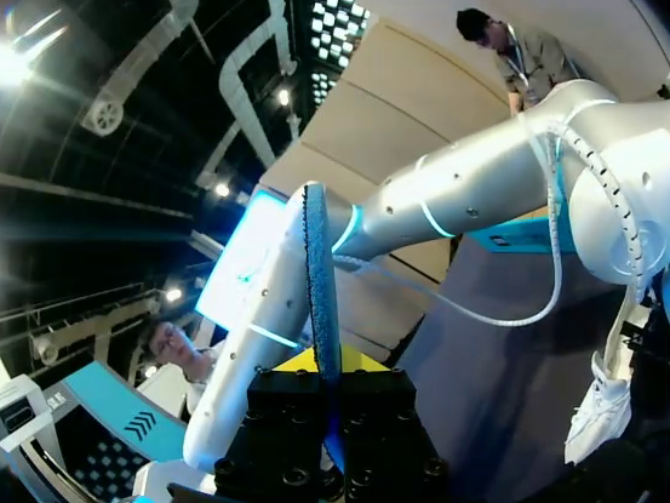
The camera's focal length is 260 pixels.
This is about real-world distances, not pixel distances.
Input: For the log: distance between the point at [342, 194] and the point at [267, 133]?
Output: 5193 mm
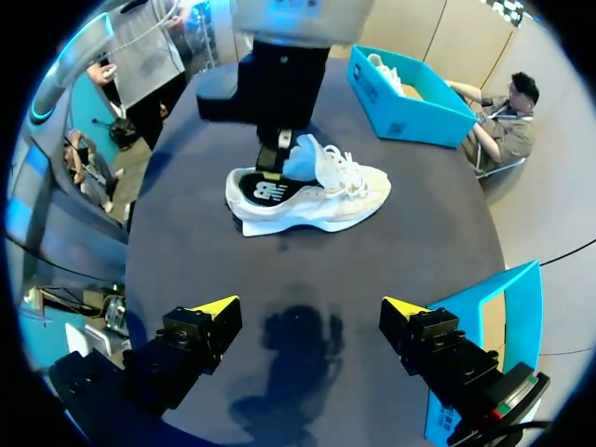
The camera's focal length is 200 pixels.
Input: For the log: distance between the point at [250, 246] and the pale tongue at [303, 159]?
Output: 175 mm
